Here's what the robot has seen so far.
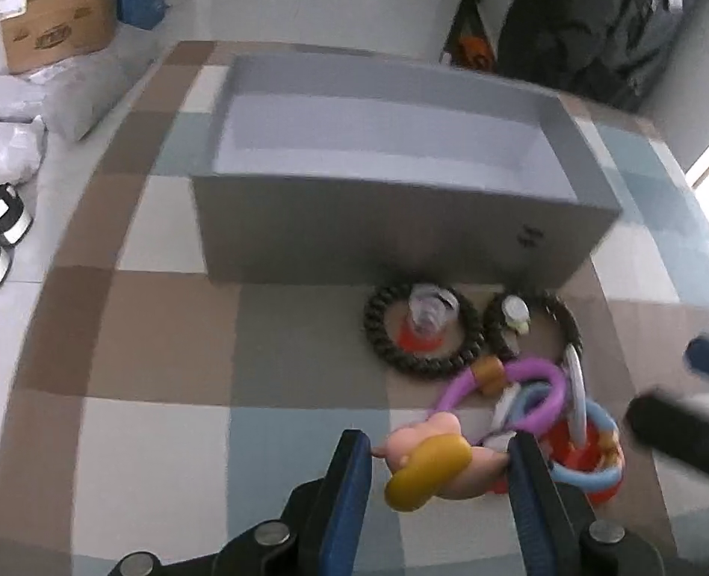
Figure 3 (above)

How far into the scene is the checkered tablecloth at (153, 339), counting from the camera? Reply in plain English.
Roughly 181 millimeters from the viewpoint.
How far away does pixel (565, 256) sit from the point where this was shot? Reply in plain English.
Around 204 millimeters.
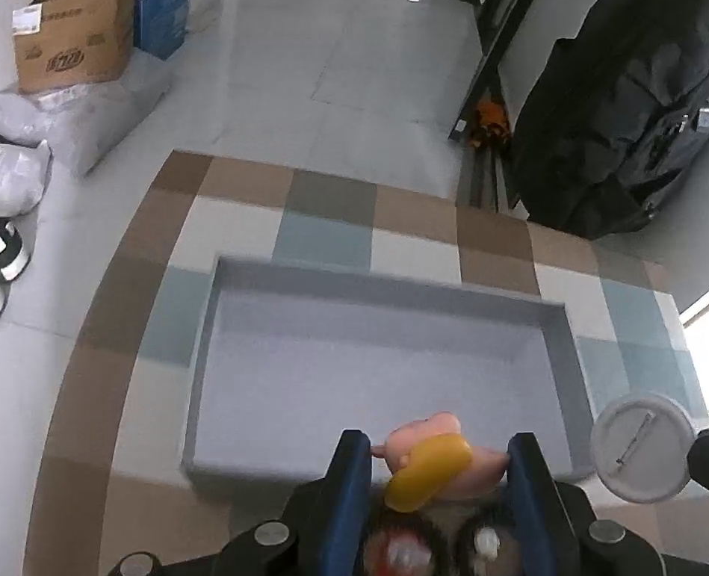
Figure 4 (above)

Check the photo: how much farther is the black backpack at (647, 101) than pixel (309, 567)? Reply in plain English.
Around 318 millimeters, I think.
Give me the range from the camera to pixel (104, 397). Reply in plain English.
Looks like 209 millimeters.
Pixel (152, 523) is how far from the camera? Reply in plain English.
180 millimeters.
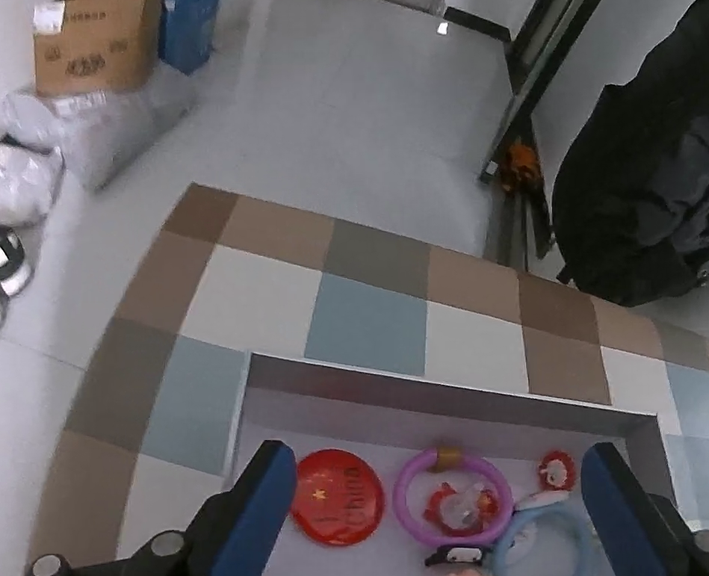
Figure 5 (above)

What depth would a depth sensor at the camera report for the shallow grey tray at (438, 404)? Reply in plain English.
170 millimeters, roughly.
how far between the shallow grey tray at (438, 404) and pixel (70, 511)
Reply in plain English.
Estimated: 161 millimeters.
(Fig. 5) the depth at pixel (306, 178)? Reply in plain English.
Estimated at 980 millimeters.
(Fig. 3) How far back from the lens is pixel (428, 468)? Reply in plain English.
I'd say 100 millimeters.
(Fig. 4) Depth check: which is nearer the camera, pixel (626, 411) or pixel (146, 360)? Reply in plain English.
Pixel (626, 411) is in front.
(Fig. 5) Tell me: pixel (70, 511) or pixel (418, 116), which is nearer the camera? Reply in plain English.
Pixel (70, 511) is nearer the lens.
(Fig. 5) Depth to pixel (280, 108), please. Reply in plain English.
Roughly 1136 millimeters.
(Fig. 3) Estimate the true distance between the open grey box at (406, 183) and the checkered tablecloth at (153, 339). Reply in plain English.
Close to 120 millimeters.
